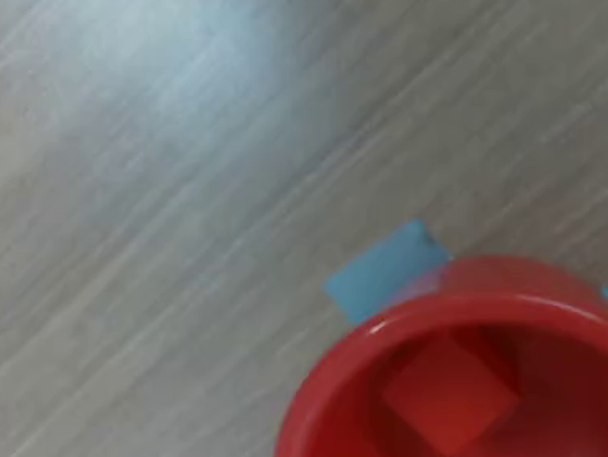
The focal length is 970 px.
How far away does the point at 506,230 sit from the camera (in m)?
0.26

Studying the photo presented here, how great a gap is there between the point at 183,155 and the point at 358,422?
0.294 ft

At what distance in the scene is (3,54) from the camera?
0.28m

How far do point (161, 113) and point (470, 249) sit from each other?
3.69 inches

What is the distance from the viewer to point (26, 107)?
28.2 centimetres

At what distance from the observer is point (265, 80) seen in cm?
26.8

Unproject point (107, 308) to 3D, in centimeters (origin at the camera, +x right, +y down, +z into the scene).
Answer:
(-5.8, 2.4, 28.9)

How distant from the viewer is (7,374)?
29.9 cm

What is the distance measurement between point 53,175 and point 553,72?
14.2 centimetres

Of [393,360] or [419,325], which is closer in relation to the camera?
[419,325]

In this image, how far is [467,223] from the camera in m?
0.26

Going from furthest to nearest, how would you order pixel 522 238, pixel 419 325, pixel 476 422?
pixel 522 238
pixel 476 422
pixel 419 325

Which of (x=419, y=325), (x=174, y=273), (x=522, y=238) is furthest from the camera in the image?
(x=174, y=273)

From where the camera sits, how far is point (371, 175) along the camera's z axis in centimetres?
26.7

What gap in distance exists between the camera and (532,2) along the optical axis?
0.823 feet

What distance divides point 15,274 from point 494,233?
0.14 metres

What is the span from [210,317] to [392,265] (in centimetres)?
5.6

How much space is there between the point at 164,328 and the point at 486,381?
10.0 cm

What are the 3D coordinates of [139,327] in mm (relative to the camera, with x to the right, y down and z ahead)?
(-49, 29, 288)

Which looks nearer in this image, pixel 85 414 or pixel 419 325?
pixel 419 325

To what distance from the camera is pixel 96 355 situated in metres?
0.29

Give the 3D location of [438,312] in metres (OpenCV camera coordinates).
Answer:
(0.027, 0.017, 0.197)
